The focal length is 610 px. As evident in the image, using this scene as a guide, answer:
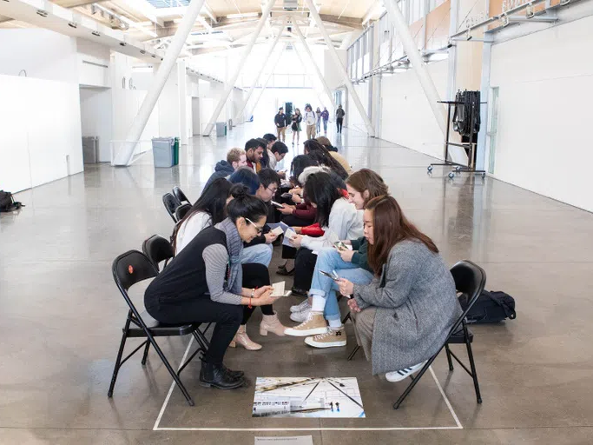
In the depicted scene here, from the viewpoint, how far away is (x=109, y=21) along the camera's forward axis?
23295mm

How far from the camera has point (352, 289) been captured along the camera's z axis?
12.1ft

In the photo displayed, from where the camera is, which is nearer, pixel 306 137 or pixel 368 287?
pixel 368 287

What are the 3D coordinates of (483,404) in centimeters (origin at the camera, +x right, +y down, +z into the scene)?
(111, 108, 364)

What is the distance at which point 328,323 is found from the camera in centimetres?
462

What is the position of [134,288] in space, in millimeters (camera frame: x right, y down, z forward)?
(-1576, 636, 5861)

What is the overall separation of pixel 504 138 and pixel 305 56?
169 feet

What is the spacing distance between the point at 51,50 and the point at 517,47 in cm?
1144

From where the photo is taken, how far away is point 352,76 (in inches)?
1781

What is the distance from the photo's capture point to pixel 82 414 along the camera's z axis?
3.47 metres

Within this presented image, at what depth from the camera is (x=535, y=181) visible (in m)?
12.4

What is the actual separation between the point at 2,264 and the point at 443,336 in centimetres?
523

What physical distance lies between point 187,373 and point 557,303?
3.43 m

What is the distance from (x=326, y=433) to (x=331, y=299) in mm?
1343

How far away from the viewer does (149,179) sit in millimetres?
14447

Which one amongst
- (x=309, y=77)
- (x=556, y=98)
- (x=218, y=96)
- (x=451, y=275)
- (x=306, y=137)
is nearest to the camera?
(x=451, y=275)

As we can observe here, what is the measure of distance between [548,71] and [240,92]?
48139mm

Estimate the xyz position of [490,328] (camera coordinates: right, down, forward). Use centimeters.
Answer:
(155, 85, 490)

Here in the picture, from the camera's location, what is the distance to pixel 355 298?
12.2ft

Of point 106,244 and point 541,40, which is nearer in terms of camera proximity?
point 106,244

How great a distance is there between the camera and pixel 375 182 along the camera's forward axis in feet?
15.3

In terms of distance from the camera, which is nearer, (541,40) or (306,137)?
(541,40)

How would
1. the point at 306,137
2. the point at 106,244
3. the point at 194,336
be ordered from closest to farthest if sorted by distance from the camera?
the point at 194,336 → the point at 106,244 → the point at 306,137
